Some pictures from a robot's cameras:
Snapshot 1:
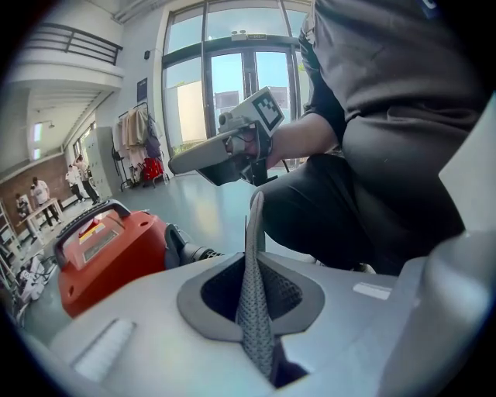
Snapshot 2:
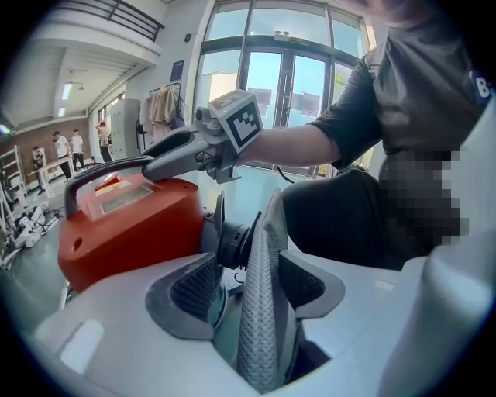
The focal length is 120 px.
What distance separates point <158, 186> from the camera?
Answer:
13.6 centimeters.
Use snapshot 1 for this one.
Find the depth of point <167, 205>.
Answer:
109.8 centimeters.
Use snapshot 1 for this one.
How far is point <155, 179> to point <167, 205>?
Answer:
122.6 centimeters.
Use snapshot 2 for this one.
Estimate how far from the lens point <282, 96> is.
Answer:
159.7 centimeters.
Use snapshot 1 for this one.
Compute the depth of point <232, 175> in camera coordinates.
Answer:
21.7 centimeters.
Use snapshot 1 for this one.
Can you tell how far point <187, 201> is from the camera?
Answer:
117.9 centimeters.
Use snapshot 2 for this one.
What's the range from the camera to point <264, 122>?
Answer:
186.5 centimeters.
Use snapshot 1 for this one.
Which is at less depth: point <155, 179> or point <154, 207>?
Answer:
Point <154, 207>.
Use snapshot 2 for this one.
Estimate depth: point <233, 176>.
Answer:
25.7 centimeters.
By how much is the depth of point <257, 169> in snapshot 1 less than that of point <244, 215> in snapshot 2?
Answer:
67.2 centimeters.
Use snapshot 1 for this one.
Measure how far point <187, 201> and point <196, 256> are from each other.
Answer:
120.3 centimeters.
